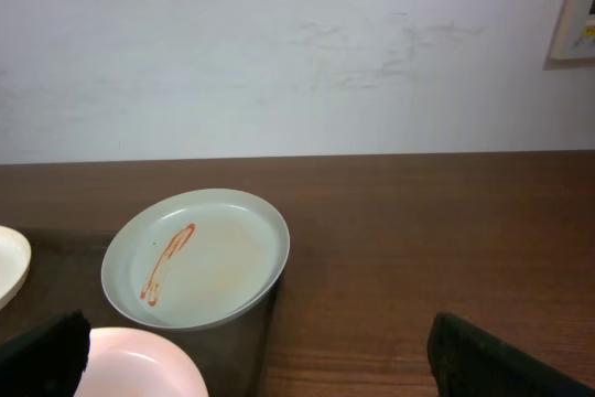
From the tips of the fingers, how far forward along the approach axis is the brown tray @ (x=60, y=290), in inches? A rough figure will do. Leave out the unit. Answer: 9
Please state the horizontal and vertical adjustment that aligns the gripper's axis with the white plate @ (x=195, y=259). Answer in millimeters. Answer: 67 left, 149 down
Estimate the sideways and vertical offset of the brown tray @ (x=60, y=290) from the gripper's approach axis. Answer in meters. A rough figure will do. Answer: 0.21 left, 0.17 down
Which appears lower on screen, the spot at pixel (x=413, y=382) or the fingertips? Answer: the spot at pixel (x=413, y=382)
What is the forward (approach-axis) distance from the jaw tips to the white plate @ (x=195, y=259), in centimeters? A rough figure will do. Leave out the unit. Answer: 25
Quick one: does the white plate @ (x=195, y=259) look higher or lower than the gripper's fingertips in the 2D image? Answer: higher
